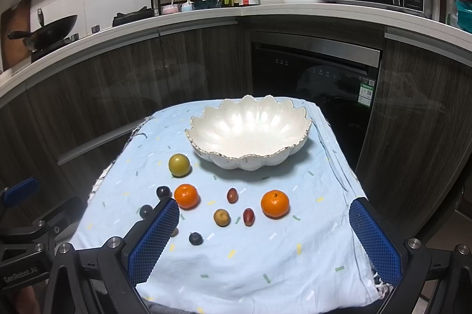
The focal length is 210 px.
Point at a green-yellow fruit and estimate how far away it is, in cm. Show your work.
Pixel: (179, 165)
Edge pixels: (179, 153), (179, 177)
Span in pixels = 177 - 153 = 24 px
Actual span ≈ 4.9 cm
Depth = focal length × actual span / span in pixels = 210 × 4.9 / 24 = 42.9 cm
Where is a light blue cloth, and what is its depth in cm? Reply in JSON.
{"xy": [301, 265], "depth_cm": 24.3}
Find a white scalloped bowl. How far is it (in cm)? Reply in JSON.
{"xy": [248, 134], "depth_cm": 53.5}
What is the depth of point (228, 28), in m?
0.83
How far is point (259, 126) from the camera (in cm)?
56.4
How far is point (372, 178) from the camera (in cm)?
64.9
